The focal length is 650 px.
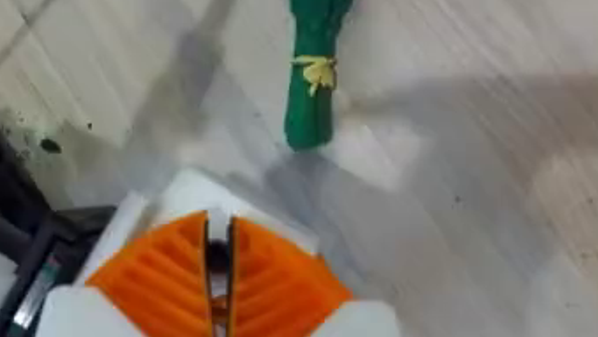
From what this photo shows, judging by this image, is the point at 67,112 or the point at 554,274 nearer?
the point at 554,274

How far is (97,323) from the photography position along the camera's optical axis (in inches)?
5.44

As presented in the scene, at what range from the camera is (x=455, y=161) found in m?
0.357

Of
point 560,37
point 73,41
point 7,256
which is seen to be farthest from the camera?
point 73,41

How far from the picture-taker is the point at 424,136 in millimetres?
359

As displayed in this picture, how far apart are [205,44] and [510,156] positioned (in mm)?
176

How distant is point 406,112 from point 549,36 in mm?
76

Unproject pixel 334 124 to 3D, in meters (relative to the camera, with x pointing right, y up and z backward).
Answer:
(0.019, 0.024, -0.367)

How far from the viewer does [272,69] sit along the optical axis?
1.214 ft

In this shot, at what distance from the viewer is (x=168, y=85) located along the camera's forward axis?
38.2 cm

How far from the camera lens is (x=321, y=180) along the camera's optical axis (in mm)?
371

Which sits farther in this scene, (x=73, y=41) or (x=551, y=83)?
(x=73, y=41)

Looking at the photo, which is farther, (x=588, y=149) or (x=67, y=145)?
(x=67, y=145)

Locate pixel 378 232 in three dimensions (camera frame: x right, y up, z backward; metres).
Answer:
(0.043, -0.036, -0.368)

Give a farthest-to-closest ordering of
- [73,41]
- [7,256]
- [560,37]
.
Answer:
[73,41]
[560,37]
[7,256]

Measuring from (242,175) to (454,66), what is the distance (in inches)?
5.05

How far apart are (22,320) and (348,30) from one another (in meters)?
0.237

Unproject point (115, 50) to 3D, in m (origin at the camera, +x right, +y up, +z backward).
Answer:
(-0.111, 0.072, -0.386)

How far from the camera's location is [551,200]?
0.351 meters

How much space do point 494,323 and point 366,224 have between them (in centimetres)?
8.6

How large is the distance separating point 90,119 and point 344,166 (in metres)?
0.160

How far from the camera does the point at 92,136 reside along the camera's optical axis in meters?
0.394

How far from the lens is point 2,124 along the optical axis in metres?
0.405
